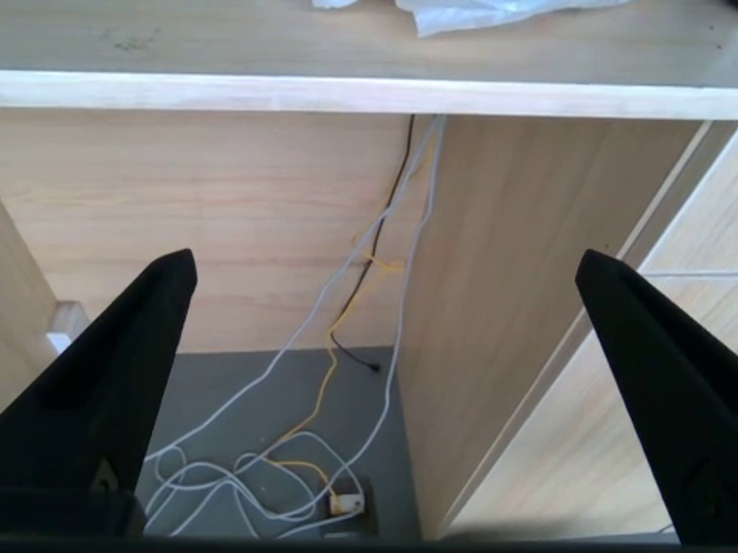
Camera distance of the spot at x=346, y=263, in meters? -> Measured from the camera, the spot at x=346, y=263 is 1.012 meters away.
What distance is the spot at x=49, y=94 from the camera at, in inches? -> Seen from the camera, the spot at x=49, y=94 lies at a depth of 10.0 inches.
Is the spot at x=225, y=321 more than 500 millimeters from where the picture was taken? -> yes
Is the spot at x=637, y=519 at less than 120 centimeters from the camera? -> yes
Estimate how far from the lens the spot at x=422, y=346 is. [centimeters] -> The spot at x=422, y=346 lies at roughly 96.3 centimeters from the camera.
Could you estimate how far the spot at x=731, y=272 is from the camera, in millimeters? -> The camera is separated from the spot at x=731, y=272 by 399 millimeters.
